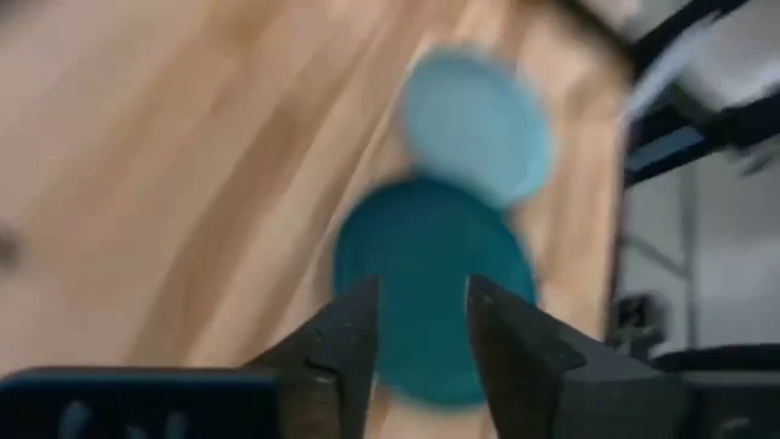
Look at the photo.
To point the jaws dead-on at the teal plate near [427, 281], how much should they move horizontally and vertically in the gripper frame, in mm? Right by 21 millimeters, down by 120 millimeters.
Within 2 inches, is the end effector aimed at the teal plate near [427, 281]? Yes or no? No.
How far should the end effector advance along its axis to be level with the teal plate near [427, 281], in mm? Approximately 229 millimeters.
